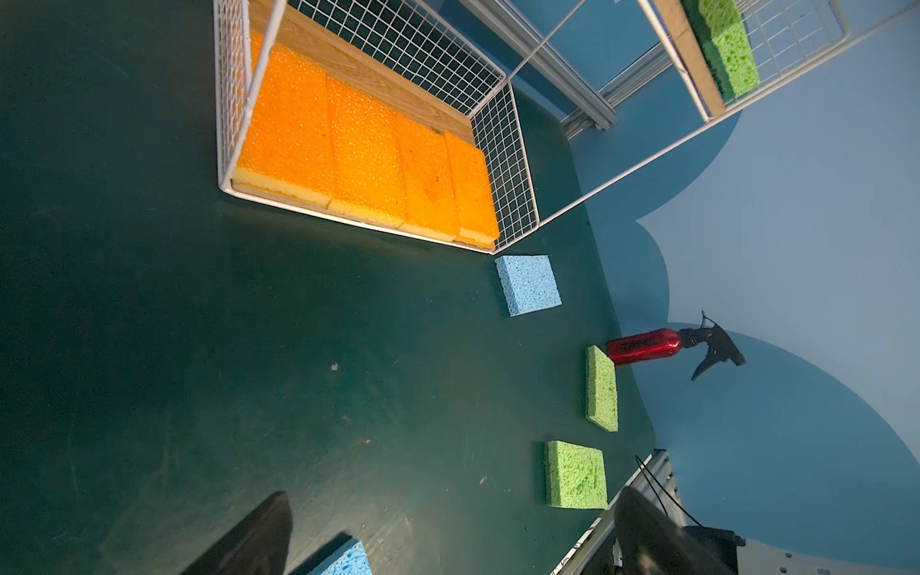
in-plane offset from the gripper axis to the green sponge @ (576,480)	right: 0.160 m and down: 0.264 m
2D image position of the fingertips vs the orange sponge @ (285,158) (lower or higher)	lower
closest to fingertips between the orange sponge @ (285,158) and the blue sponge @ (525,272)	the orange sponge
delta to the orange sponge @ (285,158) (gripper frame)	left: 0.120 m, up: 0.081 m and forward: 0.201 m
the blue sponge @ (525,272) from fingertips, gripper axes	right: 0.107 m, down: 0.060 m and forward: 0.372 m
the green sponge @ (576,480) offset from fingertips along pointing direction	0.218 m
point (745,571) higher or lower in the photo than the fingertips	lower
